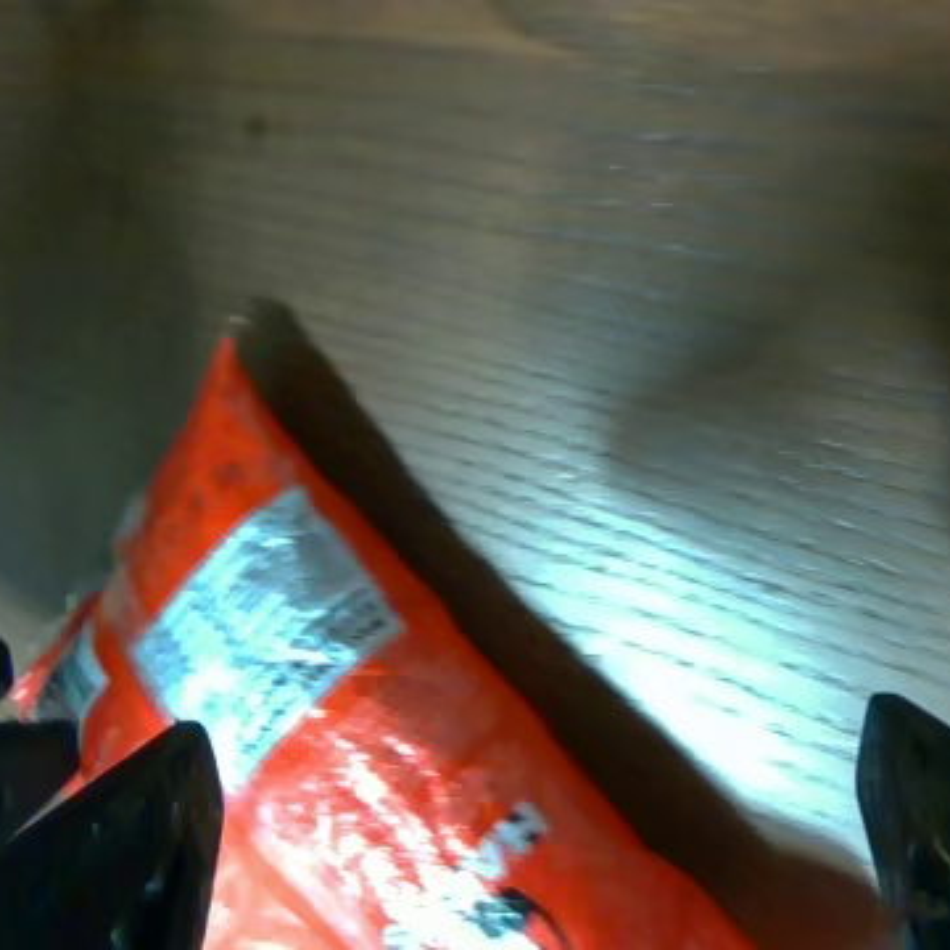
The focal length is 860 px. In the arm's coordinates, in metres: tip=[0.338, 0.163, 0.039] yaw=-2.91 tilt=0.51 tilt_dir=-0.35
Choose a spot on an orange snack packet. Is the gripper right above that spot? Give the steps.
Orange snack packet: pixel (423, 832)
Where the gripper would land: (650, 639)
Gap right in the picture ≈ -0.028 m
Gap up in the picture ≈ -0.028 m
Picture right, in the arm's axes = (cos(yaw), sin(yaw)) = (cos(-2.91), sin(-2.91)) = (-0.973, -0.230)
Picture up, in the arm's axes = (-sin(yaw), cos(yaw)) = (0.230, -0.973)
Move = gap right * picture right + gap up * picture up = -0.028 * (-0.973, -0.230) + (-0.028) * (0.230, -0.973) = (0.021, 0.034) m
Goal = tip + move = (0.338, 0.163) + (0.021, 0.034) = (0.359, 0.197) m
Distance to move = sqrt(0.021^2 + 0.034^2) = 0.040 m
Lined up (within 0.02 m)? 0.040 >= 0.02, so no
